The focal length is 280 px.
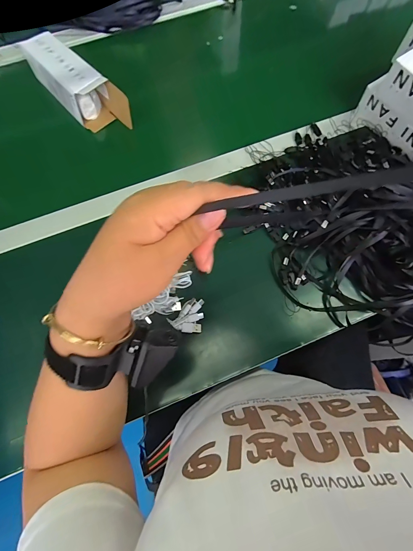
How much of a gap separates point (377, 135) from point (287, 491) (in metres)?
0.547

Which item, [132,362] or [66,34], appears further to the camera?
[66,34]

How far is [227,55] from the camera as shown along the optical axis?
0.877 meters

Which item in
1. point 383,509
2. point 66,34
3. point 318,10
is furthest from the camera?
point 318,10

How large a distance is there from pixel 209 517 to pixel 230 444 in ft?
0.148

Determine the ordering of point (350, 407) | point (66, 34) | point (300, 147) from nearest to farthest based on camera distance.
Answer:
point (350, 407), point (300, 147), point (66, 34)

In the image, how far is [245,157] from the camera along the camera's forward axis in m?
0.479

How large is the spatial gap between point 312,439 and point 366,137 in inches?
19.47

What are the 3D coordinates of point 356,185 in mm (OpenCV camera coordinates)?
(232, -139, 429)

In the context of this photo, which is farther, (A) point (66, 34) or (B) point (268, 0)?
(B) point (268, 0)

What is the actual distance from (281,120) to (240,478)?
44.50 inches

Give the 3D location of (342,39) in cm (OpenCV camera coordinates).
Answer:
(40.4, -69.9, 82.3)

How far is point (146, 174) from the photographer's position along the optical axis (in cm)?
117.3

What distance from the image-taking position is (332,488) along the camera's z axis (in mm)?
171

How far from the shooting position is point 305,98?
3.147ft

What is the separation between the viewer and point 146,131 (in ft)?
3.546

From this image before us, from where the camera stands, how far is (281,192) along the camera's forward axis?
0.438 meters

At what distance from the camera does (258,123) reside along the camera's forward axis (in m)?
1.045

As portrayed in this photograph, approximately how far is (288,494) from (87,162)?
1.161 metres

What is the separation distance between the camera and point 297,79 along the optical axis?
0.921 metres

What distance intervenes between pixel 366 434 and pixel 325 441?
1.24 inches

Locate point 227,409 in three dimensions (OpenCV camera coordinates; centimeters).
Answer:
(1.8, 11.5, 23.8)

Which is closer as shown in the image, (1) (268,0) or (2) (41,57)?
(2) (41,57)
